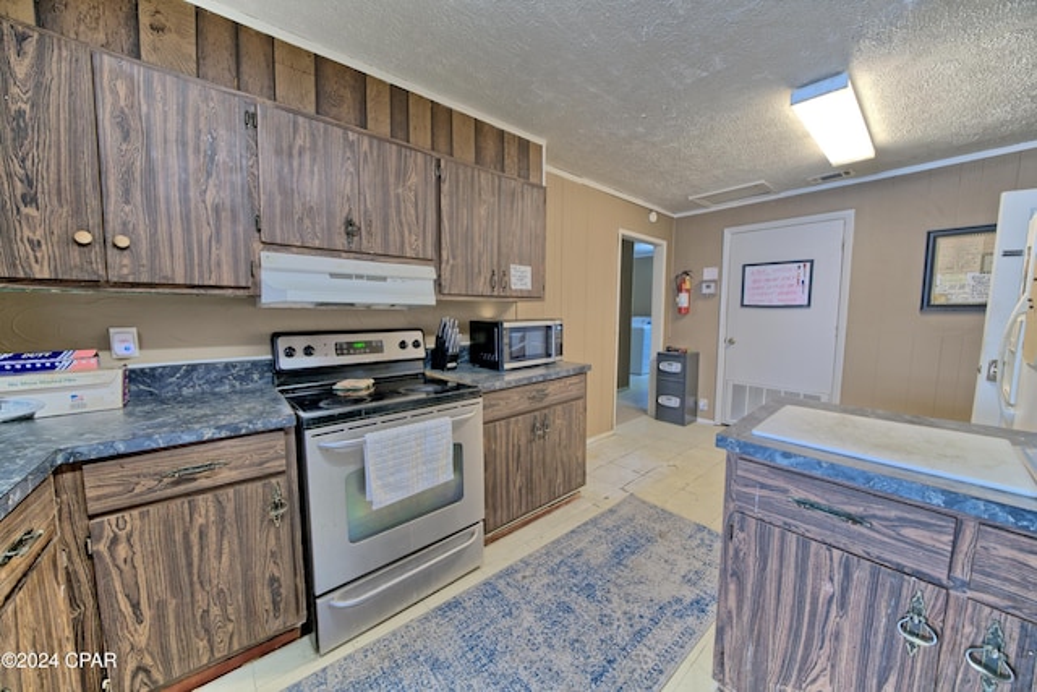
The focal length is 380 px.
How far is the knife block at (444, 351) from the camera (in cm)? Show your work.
Edge pixels: (443, 337), (443, 370)
Actual span: about 19.8 cm
Span in pixels = 370 - 337 = 33 px
Distance from the camera = focal length * actual span / span in pixels = 380 * 19.8 / 33 = 228.0 cm
